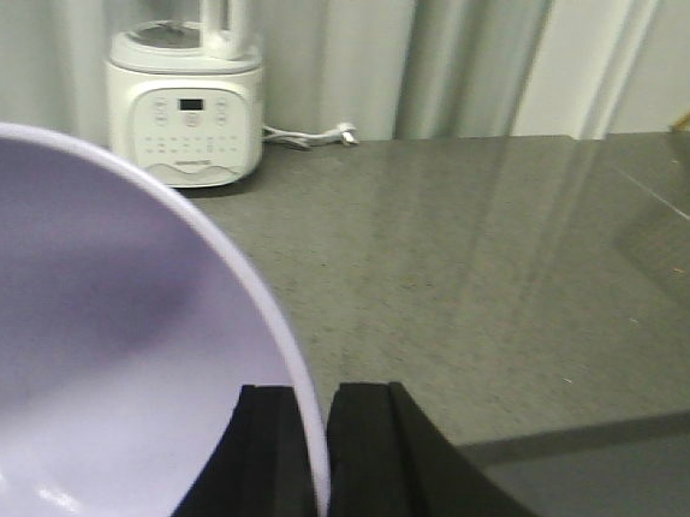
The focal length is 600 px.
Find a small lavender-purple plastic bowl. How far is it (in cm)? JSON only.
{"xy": [106, 324], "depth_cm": 15.4}
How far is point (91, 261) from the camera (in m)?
0.143
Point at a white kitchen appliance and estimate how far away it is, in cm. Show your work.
Position in the image: (183, 77)
Edges: (107, 93), (261, 93)
Span in pixels = 261 - 107 = 154 px
Real span ≈ 18.9 cm
Depth = focal length × real span / span in pixels = 600 × 18.9 / 154 = 73.6 cm
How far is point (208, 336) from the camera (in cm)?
14.7
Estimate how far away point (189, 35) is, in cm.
75.9
